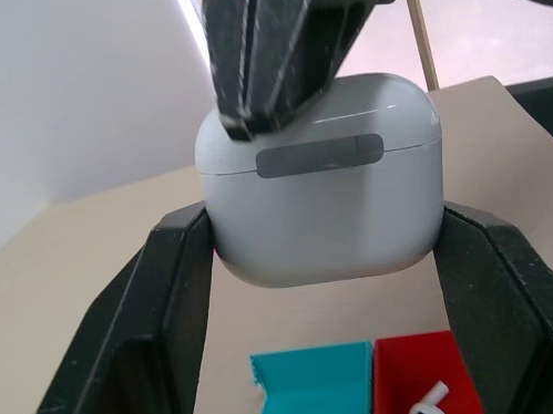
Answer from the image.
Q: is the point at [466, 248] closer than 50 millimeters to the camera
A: no
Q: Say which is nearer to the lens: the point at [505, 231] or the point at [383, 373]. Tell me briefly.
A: The point at [505, 231].
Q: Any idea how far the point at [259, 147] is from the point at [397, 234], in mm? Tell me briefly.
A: Estimated: 33 millimeters.
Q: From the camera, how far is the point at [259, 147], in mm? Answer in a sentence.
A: The camera is 85 millimeters from the point at [259, 147].
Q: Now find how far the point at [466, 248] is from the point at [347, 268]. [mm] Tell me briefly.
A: Approximately 23 millimeters.
